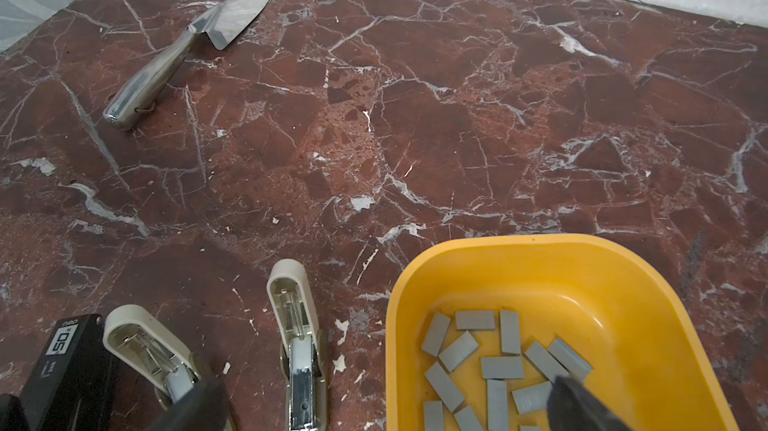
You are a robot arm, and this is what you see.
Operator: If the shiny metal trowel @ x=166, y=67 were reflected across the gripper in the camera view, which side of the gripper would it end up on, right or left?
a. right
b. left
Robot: a.
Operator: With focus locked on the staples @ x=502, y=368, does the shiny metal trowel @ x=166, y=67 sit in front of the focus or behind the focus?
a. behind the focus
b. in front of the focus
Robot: a.
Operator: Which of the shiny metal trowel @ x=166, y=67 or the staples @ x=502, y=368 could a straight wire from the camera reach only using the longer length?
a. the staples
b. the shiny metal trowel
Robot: b.
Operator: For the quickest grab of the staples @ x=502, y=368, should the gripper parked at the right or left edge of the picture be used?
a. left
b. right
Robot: b.
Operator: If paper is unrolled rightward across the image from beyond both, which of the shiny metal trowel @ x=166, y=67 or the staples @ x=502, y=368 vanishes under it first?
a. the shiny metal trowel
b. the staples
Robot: a.
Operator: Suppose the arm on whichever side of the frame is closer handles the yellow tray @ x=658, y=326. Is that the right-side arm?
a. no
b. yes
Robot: b.
